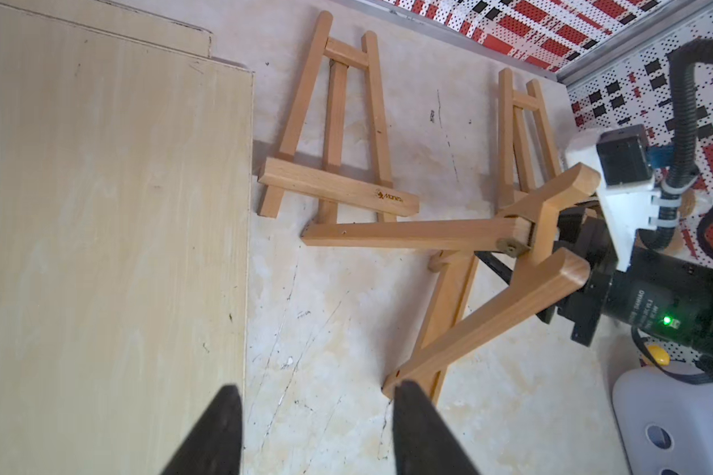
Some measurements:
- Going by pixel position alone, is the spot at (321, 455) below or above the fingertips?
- Below
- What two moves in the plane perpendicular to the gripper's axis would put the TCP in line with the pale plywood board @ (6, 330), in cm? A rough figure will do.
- Left: 23 cm and down: 13 cm
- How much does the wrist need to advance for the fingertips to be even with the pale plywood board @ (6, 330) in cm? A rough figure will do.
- 15 cm
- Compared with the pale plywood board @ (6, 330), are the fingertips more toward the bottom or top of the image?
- Bottom
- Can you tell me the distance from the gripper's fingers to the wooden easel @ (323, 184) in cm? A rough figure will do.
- 32 cm
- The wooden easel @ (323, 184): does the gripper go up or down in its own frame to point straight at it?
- Down
